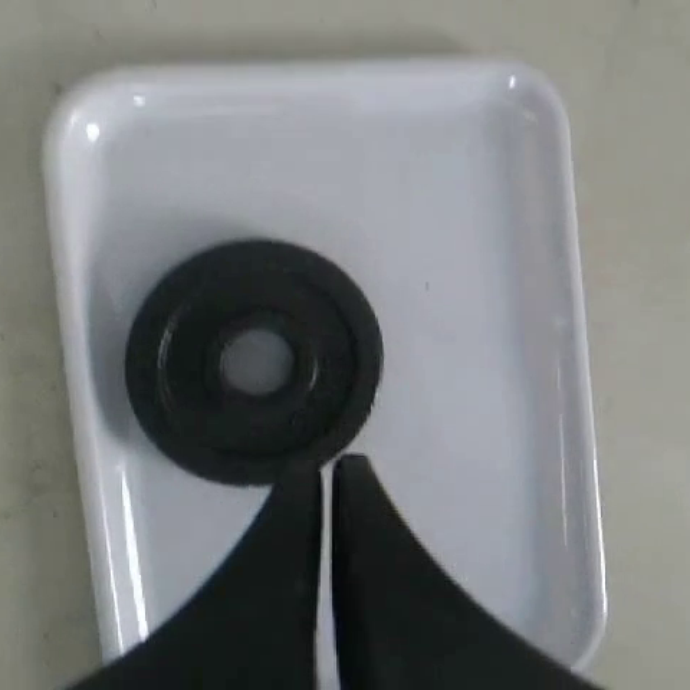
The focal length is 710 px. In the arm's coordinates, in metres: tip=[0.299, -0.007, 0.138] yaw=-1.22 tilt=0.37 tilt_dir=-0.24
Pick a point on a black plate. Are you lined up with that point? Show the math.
Black plate: pixel (252, 361)
Where the gripper would land: (248, 380)
Offset right in the picture ≈ 0.001 m
Offset up in the picture ≈ 0.007 m
Picture right, in the arm's axes = (cos(yaw), sin(yaw)) = (cos(-1.22), sin(-1.22)) = (0.344, -0.939)
Picture up, in the arm's axes = (-sin(yaw), cos(yaw)) = (0.939, 0.344)
Move = offset right × picture right + offset up × picture up = 0.001 × (0.344, -0.939) + 0.007 × (0.939, 0.344) = (0.007, 0.001) m
New position = tip + move = (0.299, -0.007) + (0.007, 0.001) = (0.306, -0.006) m
Length of the move = √(0.007² + 0.001²) = 0.007 m
Lined up (within 0.02 m)? 0.007 < 0.02, so yes
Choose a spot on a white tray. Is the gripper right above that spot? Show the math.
White tray: pixel (485, 288)
Where the gripper would land: (248, 380)
Offset right in the picture ≈ 0.093 m
Offset up in the picture ≈ 0.035 m
Picture right, in the arm's axes = (cos(yaw), sin(yaw)) = (cos(-1.22), sin(-1.22)) = (0.344, -0.939)
Picture up, in the arm's axes = (-sin(yaw), cos(yaw)) = (0.939, 0.344)
Move = offset right × picture right + offset up × picture up = 0.093 × (0.344, -0.939) + 0.035 × (0.939, 0.344) = (0.065, -0.075) m
New position = tip + move = (0.299, -0.007) + (0.065, -0.075) = (0.364, -0.082) m
Length of the move = √(0.065² + (-0.075)²) = 0.099 m
Lined up (within 0.02 m)? 0.099 ≥ 0.02, so no
